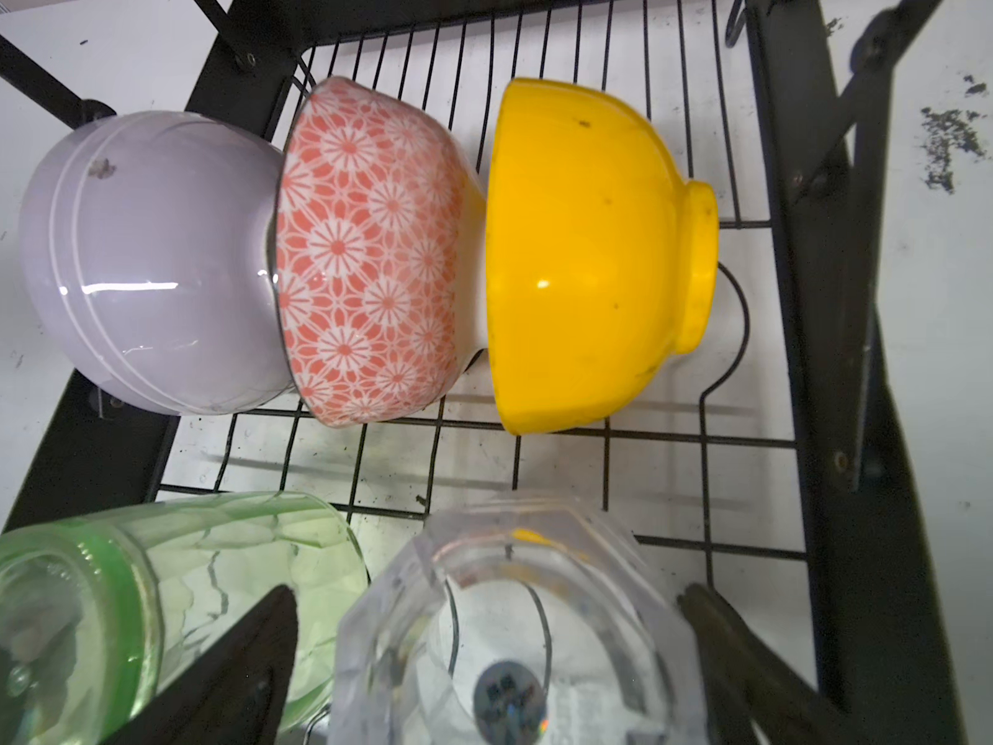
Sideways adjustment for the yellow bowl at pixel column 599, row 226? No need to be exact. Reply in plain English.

28 millimeters to the right, roughly.

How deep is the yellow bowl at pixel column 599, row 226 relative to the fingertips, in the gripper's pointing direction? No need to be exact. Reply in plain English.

Approx. 43 millimeters.

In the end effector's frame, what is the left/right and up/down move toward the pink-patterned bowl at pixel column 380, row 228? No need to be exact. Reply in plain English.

Just 27 millimeters to the left and 68 millimeters up.

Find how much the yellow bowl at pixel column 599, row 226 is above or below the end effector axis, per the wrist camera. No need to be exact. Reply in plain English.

Around 70 millimeters up, I think.

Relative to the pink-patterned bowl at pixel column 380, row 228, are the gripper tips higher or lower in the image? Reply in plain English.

The gripper tips are lower in the image.

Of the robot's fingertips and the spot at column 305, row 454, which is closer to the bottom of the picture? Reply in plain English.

The robot's fingertips are closer to the bottom edge than the spot at column 305, row 454.

